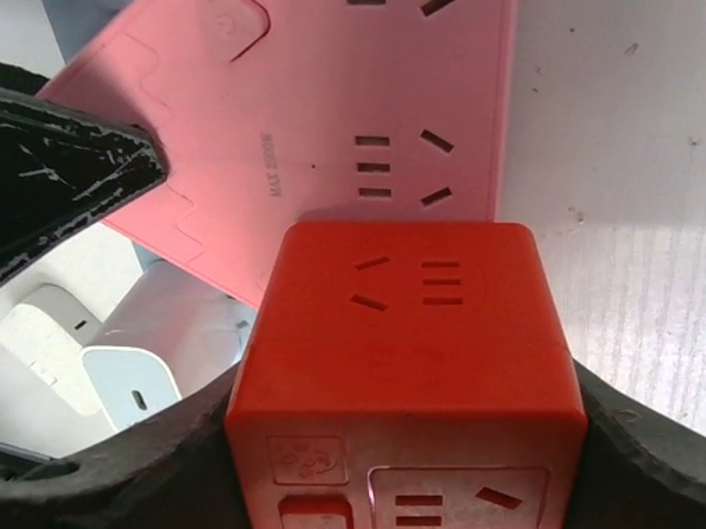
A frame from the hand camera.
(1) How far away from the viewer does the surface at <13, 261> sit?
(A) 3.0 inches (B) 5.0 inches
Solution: (B) 5.0 inches
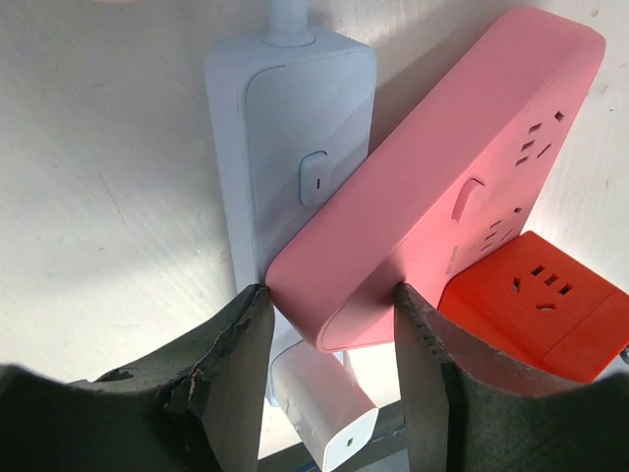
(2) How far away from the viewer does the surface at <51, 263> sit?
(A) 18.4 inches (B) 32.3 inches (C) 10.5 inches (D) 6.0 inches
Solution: (D) 6.0 inches
